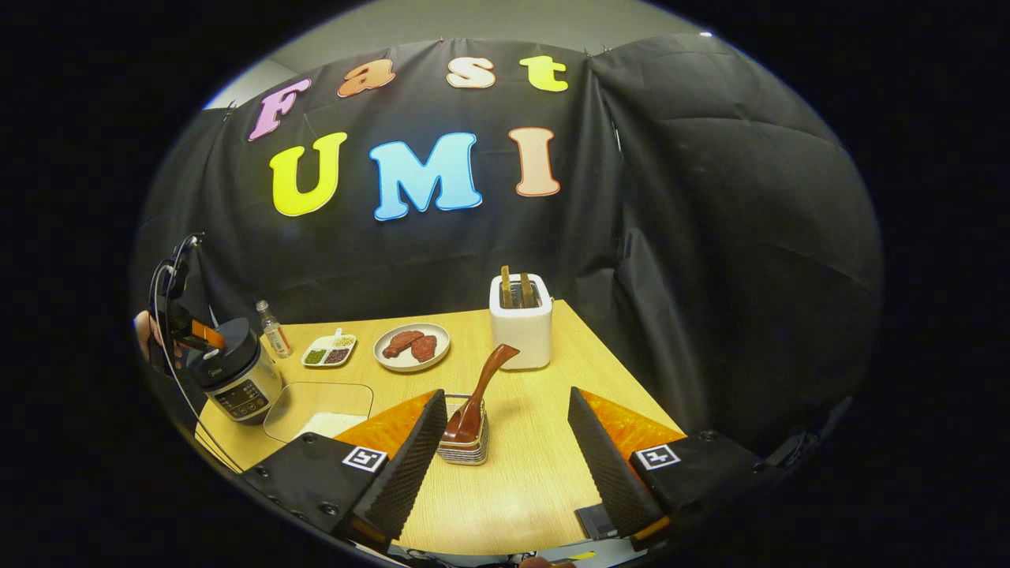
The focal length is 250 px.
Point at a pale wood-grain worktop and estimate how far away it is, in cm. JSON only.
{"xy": [521, 481], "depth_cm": 25.6}
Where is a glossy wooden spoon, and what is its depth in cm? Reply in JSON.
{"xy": [480, 394], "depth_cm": 31.6}
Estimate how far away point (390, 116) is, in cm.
57.5
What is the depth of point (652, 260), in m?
0.79
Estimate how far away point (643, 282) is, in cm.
81.3
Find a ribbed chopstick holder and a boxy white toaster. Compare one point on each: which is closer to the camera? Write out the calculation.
Ribbed chopstick holder: at (463, 452), depth ≈ 26.9 cm
Boxy white toaster: at (521, 323), depth ≈ 46.5 cm
Comparison: 26.9 < 46.5
Answer: ribbed chopstick holder
